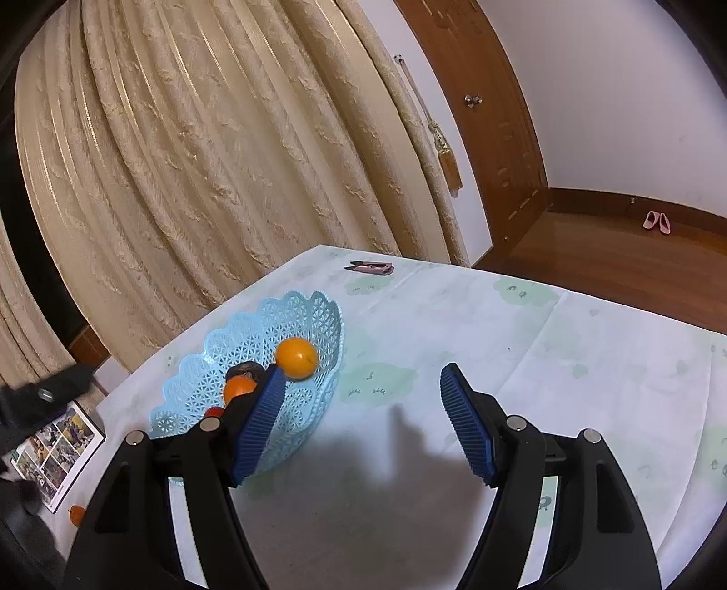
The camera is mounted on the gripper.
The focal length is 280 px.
> Measure how much further back point (222, 218) is relative to point (413, 490). Reply in plain English.
Estimated 51.8 cm.
> Need depth of point (467, 151) from the camera. Reply in plain English.
I'd estimate 118.9 cm.
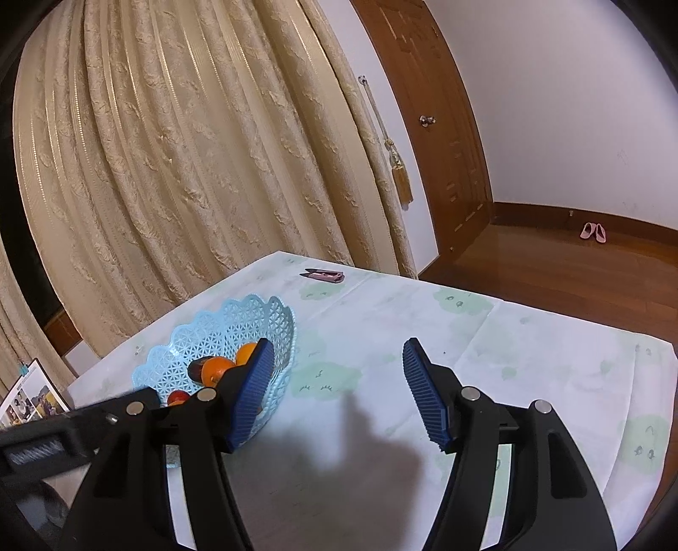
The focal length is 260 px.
> Need depth of point (179, 257) from the camera. Reply in plain English.
I'd estimate 68.2 cm.
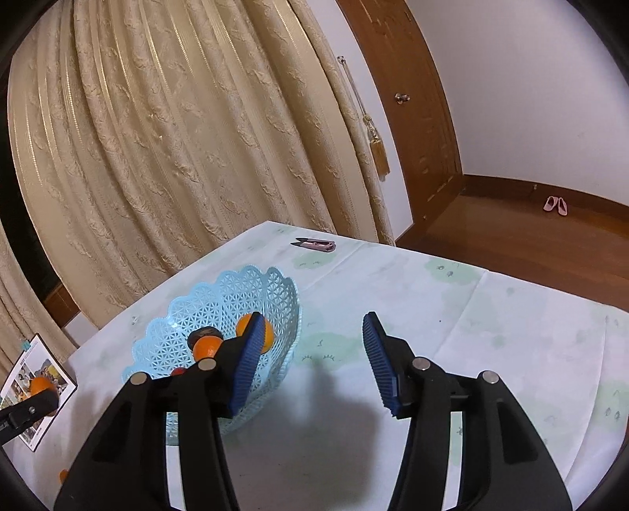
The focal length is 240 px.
> Need depth of point (449, 112) from the camera. Reply in plain English.
I'd estimate 161.8 cm.
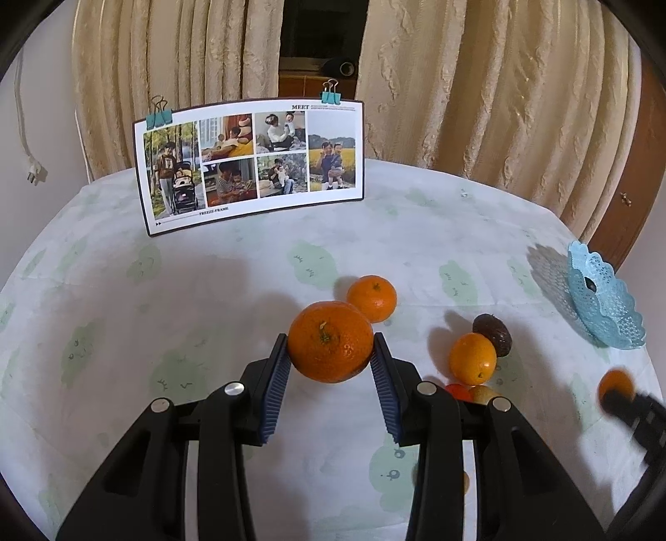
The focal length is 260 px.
> Need depth of point (284, 64) from the camera. Reply in plain English.
I'd estimate 56.0 cm.
